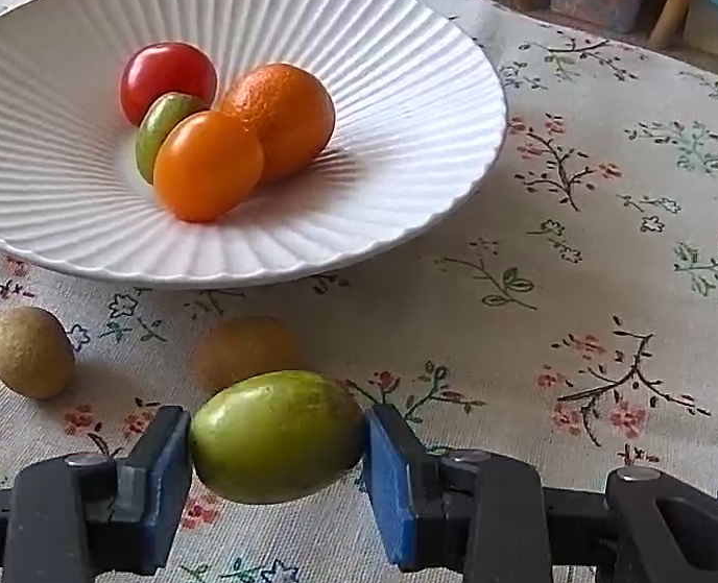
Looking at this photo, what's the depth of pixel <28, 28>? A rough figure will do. 0.29 meters or so.
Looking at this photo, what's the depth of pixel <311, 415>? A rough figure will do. 0.14 meters or so.
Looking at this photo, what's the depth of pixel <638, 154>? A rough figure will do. 0.32 meters or so.
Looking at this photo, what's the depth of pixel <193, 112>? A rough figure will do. 0.26 meters or so.
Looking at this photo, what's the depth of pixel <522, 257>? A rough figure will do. 0.27 meters or so.
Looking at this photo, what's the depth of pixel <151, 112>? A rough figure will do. 0.26 meters or so.
